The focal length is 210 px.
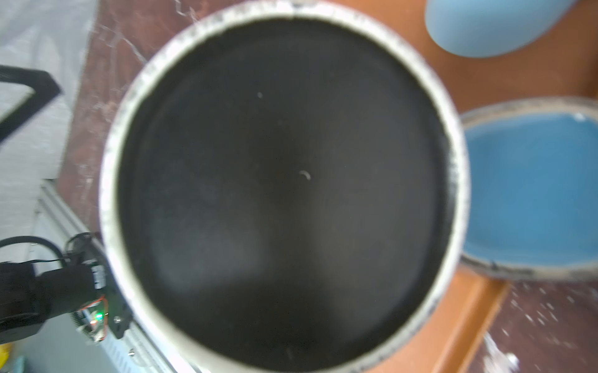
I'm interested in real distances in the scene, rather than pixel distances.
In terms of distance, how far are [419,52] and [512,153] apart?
0.141m

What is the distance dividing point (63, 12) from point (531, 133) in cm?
71.0

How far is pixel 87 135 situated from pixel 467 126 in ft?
1.858

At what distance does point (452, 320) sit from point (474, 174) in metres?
0.138

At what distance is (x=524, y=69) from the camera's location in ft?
0.463

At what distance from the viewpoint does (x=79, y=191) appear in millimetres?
411

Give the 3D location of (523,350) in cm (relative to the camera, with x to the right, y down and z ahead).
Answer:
(15.4, 10.0, 13.9)

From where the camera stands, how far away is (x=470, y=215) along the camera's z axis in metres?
0.070

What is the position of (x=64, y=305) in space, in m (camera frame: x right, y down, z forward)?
(-0.322, 0.155, 0.297)

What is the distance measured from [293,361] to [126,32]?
0.506m

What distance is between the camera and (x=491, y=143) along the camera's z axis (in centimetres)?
6.8

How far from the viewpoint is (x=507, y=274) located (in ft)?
0.214

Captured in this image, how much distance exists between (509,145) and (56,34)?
70.6 cm

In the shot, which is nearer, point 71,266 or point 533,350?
point 533,350

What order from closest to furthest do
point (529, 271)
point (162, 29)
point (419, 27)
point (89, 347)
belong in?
point (529, 271), point (419, 27), point (162, 29), point (89, 347)

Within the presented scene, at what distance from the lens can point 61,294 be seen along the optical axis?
0.294 meters

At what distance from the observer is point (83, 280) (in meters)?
0.318

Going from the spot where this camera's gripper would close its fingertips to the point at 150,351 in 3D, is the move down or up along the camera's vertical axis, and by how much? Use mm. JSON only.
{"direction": "down", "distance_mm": 167}

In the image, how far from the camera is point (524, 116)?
6.4 cm

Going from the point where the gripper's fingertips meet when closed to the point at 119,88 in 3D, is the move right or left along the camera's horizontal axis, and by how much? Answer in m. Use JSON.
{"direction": "left", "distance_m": 0.296}

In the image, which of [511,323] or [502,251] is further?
[511,323]

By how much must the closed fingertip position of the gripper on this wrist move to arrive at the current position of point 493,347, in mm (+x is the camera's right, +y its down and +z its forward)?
(141, 53, 51)

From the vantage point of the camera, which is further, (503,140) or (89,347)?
(89,347)

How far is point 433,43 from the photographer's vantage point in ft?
0.540

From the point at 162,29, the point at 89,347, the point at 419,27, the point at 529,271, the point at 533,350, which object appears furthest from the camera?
the point at 89,347

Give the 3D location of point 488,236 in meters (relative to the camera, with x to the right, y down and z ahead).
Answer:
(0.063, 0.015, 0.067)

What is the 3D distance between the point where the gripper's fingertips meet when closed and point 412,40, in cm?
20.6
